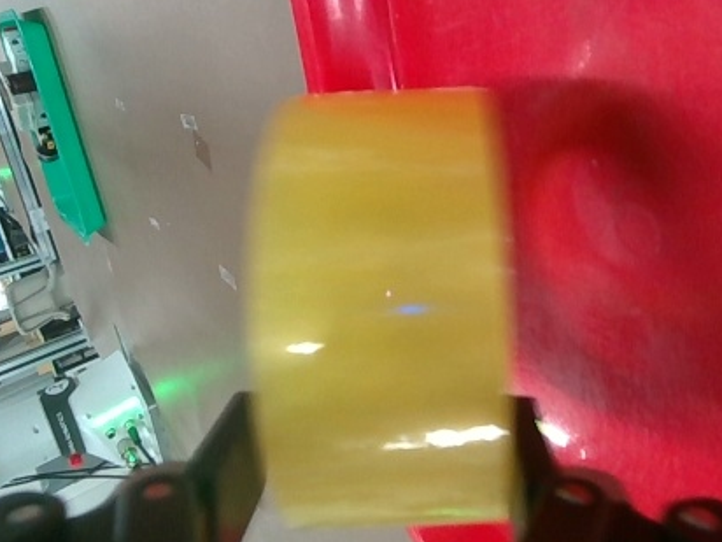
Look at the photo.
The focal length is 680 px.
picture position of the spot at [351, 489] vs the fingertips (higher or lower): lower
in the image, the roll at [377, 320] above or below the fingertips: above
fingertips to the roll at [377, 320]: 2 inches
